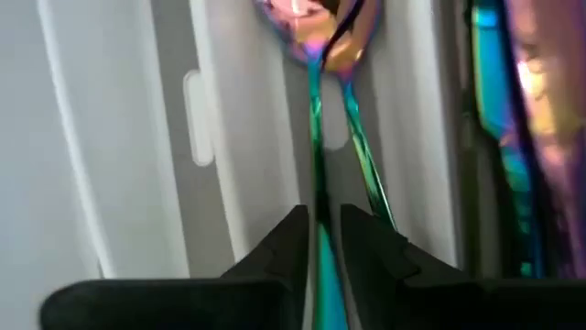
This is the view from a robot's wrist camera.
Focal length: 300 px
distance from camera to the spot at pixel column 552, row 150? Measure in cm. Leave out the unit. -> 7.9
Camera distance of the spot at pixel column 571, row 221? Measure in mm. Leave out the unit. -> 80
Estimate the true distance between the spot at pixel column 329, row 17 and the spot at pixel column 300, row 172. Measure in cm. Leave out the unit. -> 5.4
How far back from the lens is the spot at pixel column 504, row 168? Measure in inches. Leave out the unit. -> 3.3
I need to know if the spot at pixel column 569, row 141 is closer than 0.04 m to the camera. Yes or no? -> No
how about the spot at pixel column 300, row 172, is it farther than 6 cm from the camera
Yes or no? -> Yes
